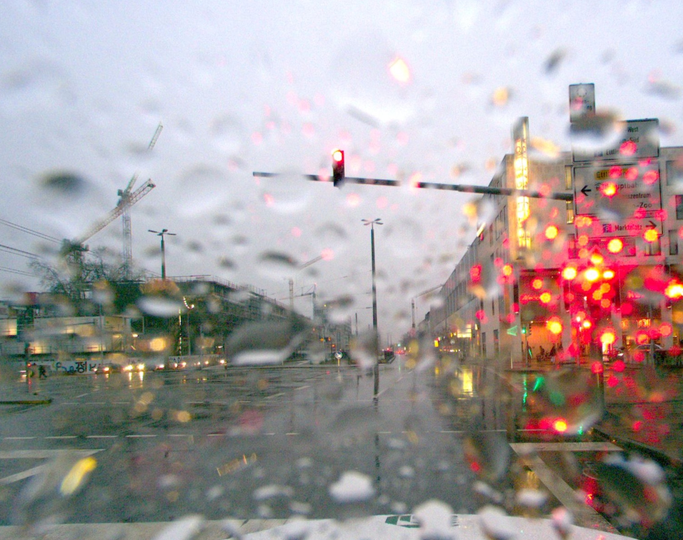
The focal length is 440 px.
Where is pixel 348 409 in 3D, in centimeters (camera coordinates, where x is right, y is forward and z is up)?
(71, 3832, -1212)

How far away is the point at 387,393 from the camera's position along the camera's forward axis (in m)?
14.4

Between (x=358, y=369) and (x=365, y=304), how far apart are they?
581cm

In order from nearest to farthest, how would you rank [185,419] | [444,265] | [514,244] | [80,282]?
[185,419] < [514,244] < [444,265] < [80,282]

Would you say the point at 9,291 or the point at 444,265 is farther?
the point at 444,265

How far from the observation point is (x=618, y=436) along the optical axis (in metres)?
6.15

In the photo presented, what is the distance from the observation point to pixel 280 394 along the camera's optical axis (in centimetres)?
1472

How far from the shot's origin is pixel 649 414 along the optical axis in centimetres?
778

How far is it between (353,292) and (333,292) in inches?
69.2

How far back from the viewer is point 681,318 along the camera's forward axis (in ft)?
138

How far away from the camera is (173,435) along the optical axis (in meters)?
8.09

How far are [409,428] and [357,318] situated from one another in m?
32.4

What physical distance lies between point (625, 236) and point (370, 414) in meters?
7.25

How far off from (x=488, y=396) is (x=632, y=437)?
163ft

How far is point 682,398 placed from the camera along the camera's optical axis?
9.17 metres

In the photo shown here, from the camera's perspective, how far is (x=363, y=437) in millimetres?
7115

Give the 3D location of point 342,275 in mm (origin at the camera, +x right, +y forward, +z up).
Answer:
(336, 40058, -593)

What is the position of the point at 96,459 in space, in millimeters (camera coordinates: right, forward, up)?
(-3488, 6743, -2732)

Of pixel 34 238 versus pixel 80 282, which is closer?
pixel 34 238

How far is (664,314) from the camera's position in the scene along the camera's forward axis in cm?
3982

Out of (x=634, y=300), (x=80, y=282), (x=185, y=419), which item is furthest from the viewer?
(x=80, y=282)

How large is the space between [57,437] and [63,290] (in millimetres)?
84406
